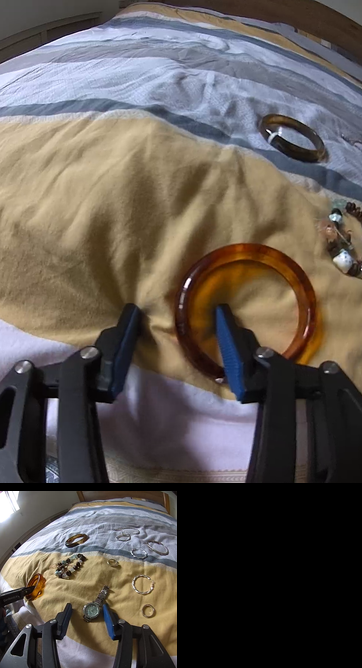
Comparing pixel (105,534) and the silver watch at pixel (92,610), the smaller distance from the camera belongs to the silver watch at pixel (92,610).
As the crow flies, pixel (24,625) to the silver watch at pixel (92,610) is five inches.
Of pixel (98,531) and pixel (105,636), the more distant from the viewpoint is pixel (98,531).
